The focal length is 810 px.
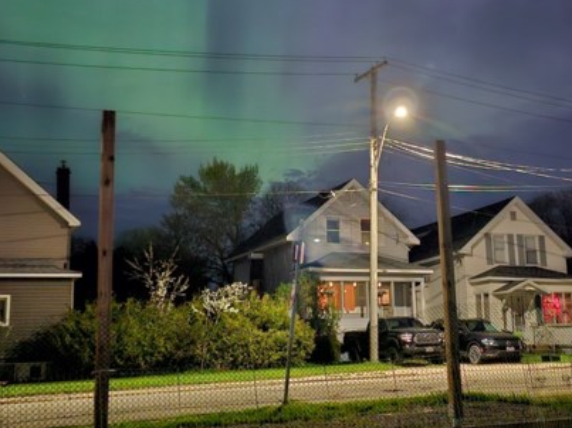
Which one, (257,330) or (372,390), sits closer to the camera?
(372,390)

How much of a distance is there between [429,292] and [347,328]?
21.7 ft

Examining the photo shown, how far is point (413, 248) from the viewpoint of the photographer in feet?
156

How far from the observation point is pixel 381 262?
3774cm

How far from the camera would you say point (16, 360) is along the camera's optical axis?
1091 inches

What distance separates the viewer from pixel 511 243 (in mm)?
41871

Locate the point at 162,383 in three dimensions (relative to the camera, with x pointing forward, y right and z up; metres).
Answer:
(20.63, -3.02, -4.20)

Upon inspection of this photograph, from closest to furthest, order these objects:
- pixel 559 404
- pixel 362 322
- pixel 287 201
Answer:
pixel 559 404, pixel 362 322, pixel 287 201

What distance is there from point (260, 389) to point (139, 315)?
253 inches

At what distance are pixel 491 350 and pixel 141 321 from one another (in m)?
11.0

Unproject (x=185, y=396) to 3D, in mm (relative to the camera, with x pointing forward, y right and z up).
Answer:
(18266, -2181, -4010)

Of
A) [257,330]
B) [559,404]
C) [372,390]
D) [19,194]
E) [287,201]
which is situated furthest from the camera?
[287,201]

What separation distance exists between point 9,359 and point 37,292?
244cm

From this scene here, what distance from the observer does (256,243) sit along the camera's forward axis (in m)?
45.2

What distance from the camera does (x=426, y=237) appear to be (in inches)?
1856

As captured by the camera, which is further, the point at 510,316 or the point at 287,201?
the point at 287,201

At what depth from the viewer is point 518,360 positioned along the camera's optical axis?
25.6 metres

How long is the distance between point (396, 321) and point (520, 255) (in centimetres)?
1485

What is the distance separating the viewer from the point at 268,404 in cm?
1596

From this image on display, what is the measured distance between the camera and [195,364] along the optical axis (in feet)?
81.3

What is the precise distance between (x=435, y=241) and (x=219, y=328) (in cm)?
2173

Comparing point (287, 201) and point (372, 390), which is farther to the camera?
point (287, 201)

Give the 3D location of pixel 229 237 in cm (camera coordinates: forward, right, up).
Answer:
(5832, -396, -166)
